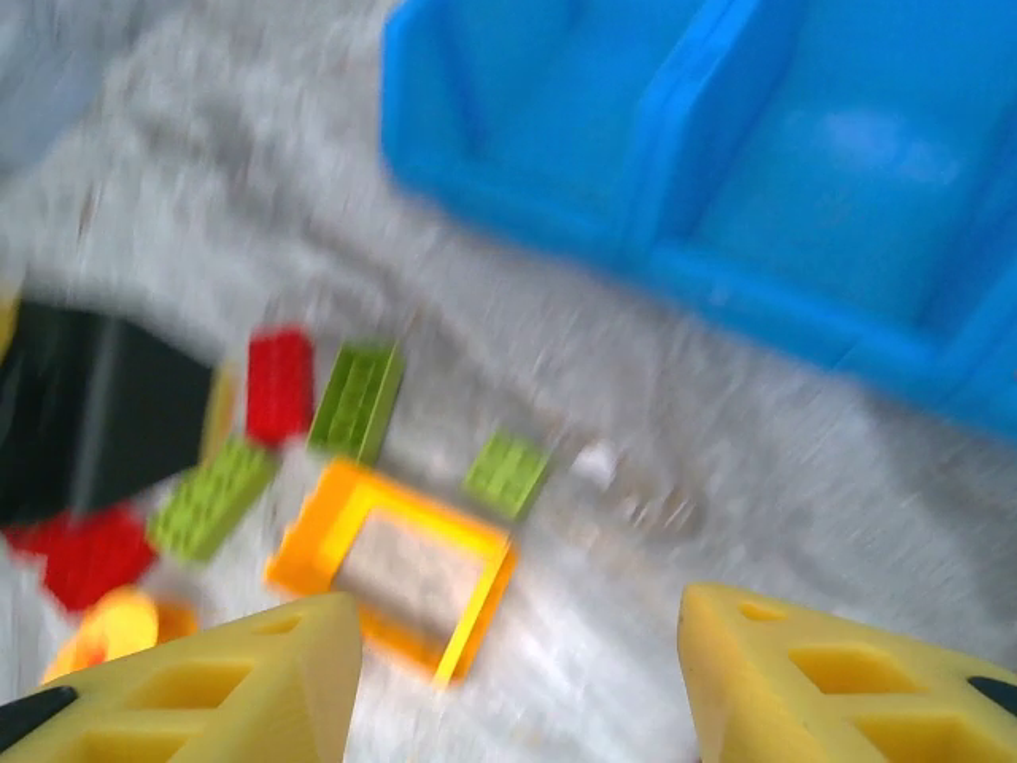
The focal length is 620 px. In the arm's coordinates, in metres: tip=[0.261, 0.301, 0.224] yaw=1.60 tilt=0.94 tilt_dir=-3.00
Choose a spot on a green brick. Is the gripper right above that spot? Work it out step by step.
Green brick: at (210, 501)
Spot straight below the gripper: (589, 678)
Offset right in the image ≈ -0.184 m
Offset up in the image ≈ 0.083 m
Image right, in the arm's axes = (cos(yaw), sin(yaw)) = (cos(1.60), sin(1.60)) = (-0.029, 1.000)
Image up, in the arm's axes = (-sin(yaw), cos(yaw)) = (-1.000, -0.029)
Move = offset right × image right + offset up × image up = -0.184 × (-0.029, 1.000) + 0.083 × (-1.000, -0.029) = (-0.078, -0.186) m
Target = tip + move = (0.261, 0.301) + (-0.078, -0.186) = (0.183, 0.115) m
Distance to move = √((-0.078)² + (-0.186)²) = 0.202 m
Lined up (within 0.02 m)? 0.202 ≥ 0.02, so no
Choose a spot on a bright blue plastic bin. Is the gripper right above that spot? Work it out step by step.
Bright blue plastic bin: at (788, 166)
Spot straight below the gripper: (589, 678)
Offset right in the image ≈ 0.139 m
Offset up in the image ≈ 0.271 m
Image right, in the arm's axes = (cos(yaw), sin(yaw)) = (cos(1.60), sin(1.60)) = (-0.029, 1.000)
Image up, in the arm's axes = (-sin(yaw), cos(yaw)) = (-1.000, -0.029)
Move = offset right × image right + offset up × image up = 0.139 × (-0.029, 1.000) + 0.271 × (-1.000, -0.029) = (-0.275, 0.131) m
Target = tip + move = (0.261, 0.301) + (-0.275, 0.131) = (-0.014, 0.432) m
Distance to move = √((-0.275)² + 0.131²) = 0.305 m
Lined up (within 0.02 m)? 0.305 ≥ 0.02, so no
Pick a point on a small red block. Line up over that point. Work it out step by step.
Small red block: at (280, 356)
Spot straight below the gripper: (589, 678)
Offset right in the image ≈ -0.157 m
Offset up in the image ≈ 0.163 m
Image right, in the arm's axes = (cos(yaw), sin(yaw)) = (cos(1.60), sin(1.60)) = (-0.029, 1.000)
Image up, in the arm's axes = (-sin(yaw), cos(yaw)) = (-1.000, -0.029)
Move = offset right × image right + offset up × image up = -0.157 × (-0.029, 1.000) + 0.163 × (-1.000, -0.029) = (-0.158, -0.162) m
Target = tip + move = (0.261, 0.301) + (-0.158, -0.162) = (0.103, 0.139) m
Distance to move = √((-0.158)² + (-0.162)²) = 0.226 m
Lined up before the move (within 0.02 m)? 0.226 ≥ 0.02, so no
